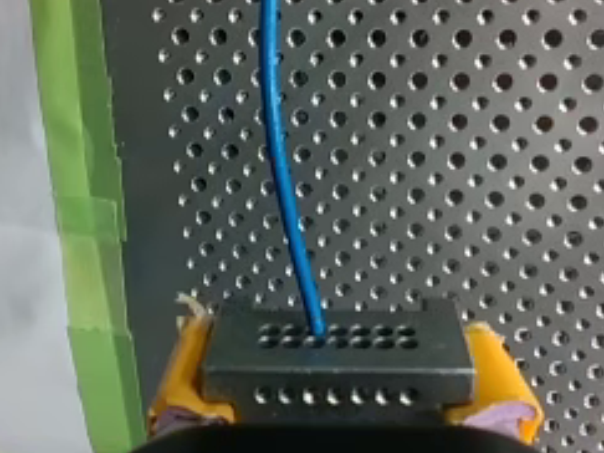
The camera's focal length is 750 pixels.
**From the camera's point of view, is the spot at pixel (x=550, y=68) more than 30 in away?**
No

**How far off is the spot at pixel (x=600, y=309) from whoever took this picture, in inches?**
It's 15.4 in away.

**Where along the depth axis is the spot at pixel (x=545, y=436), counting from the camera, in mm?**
Around 434 mm.

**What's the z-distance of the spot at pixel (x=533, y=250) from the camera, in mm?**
It's 385 mm away.

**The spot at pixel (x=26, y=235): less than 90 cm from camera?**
Yes

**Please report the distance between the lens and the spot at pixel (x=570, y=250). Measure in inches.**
Estimated at 15.0 in.

